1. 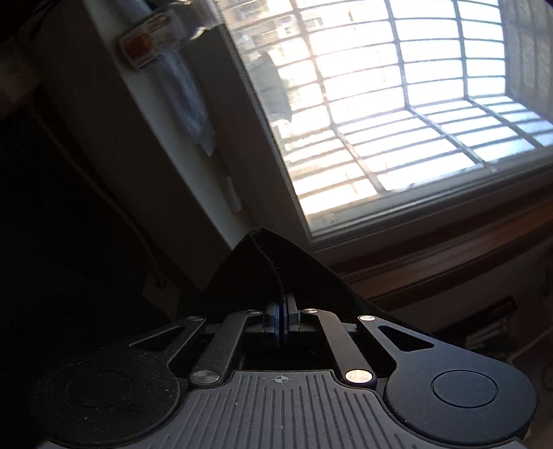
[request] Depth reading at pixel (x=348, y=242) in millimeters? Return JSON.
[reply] {"estimate_mm": 492}
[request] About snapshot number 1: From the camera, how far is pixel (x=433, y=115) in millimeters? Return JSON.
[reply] {"estimate_mm": 445}
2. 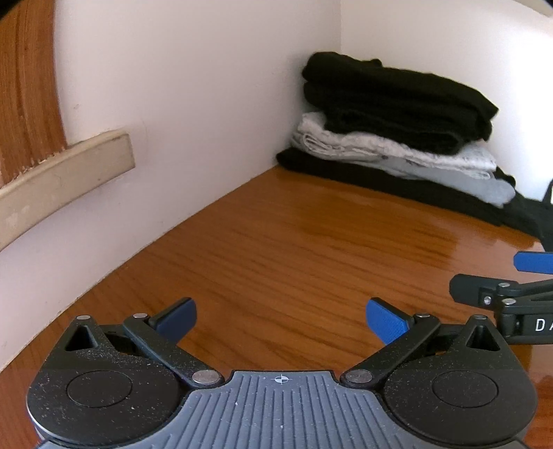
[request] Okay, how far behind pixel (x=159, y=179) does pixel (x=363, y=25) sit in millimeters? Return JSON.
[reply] {"estimate_mm": 155}
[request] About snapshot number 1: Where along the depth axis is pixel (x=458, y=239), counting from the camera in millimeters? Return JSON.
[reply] {"estimate_mm": 462}
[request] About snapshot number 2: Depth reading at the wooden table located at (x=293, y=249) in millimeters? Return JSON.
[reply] {"estimate_mm": 230}
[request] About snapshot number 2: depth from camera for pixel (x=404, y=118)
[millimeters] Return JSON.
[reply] {"estimate_mm": 318}
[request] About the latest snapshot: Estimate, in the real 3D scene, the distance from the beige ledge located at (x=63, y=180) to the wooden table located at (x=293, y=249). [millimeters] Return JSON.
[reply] {"estimate_mm": 193}
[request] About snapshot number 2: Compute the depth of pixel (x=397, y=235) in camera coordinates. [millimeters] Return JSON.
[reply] {"estimate_mm": 242}
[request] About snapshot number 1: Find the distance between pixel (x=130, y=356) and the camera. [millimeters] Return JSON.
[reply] {"estimate_mm": 60}
